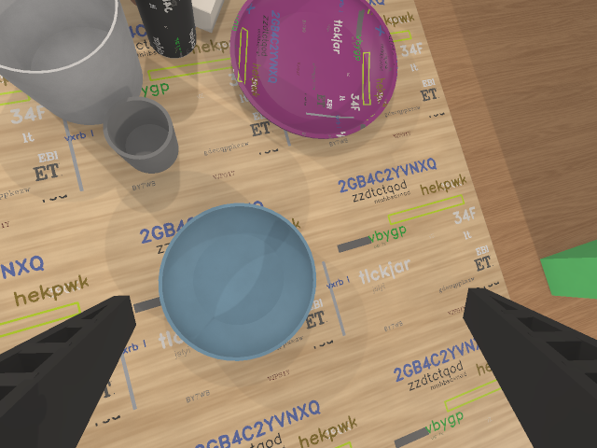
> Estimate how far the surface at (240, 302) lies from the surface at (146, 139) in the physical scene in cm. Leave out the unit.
20.4
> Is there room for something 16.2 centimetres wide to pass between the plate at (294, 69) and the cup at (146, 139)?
No.
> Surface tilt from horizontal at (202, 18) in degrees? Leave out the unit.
90
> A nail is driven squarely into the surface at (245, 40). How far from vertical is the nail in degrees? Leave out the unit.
30
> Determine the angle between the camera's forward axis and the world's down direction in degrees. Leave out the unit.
13
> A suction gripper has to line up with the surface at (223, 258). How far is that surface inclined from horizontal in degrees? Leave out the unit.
0
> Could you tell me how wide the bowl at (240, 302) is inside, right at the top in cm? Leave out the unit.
14.8
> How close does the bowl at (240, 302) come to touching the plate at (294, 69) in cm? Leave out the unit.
9.6
